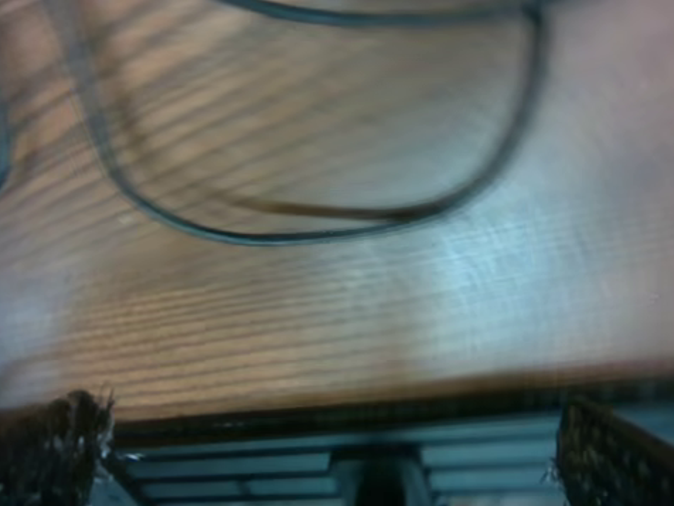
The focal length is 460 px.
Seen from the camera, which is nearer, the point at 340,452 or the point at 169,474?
the point at 340,452

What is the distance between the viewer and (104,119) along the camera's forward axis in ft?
0.570

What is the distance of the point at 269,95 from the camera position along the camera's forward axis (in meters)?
0.160

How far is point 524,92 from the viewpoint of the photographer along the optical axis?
14.9 cm

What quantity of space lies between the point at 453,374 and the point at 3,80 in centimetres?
22.3

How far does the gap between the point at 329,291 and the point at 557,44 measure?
0.124 meters

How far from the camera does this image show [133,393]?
10.14 inches

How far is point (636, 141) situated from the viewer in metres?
0.152

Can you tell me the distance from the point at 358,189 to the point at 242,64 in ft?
0.197

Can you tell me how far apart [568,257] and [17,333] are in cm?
27.4

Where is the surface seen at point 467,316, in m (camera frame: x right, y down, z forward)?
(0.056, 0.027, 0.198)

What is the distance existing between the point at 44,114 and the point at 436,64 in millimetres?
148

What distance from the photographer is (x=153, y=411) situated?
264mm

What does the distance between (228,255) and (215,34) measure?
0.088 metres

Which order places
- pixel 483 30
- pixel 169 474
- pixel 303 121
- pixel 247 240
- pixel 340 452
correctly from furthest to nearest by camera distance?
pixel 169 474
pixel 340 452
pixel 247 240
pixel 303 121
pixel 483 30

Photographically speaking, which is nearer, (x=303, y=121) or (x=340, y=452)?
(x=303, y=121)

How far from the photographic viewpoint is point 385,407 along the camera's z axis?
9.22 inches

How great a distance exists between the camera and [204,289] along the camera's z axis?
0.211 m

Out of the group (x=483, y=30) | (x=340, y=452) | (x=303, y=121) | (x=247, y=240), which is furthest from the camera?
(x=340, y=452)

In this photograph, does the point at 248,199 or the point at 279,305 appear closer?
the point at 248,199

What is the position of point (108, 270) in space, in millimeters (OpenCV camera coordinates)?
(-106, 8, 213)

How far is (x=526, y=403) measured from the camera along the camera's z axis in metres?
0.220

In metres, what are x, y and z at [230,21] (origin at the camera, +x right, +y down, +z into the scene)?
(-0.035, -0.076, 0.150)
